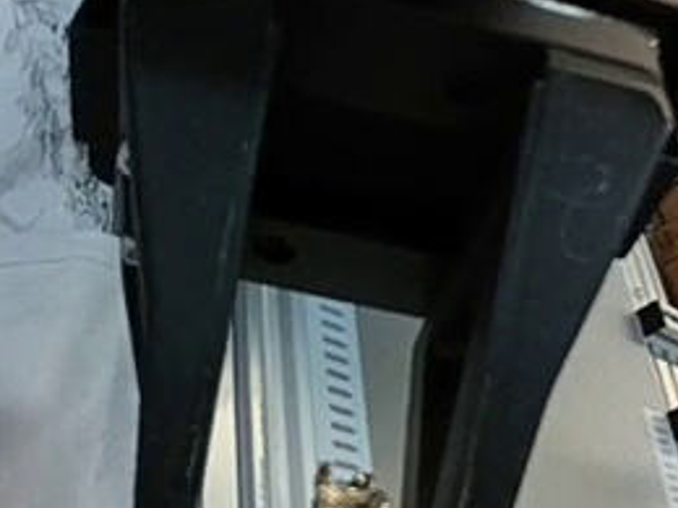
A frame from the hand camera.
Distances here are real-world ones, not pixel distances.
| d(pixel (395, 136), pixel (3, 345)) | 10 inches |
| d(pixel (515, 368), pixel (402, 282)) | 2 inches |
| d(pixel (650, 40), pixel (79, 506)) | 11 inches |
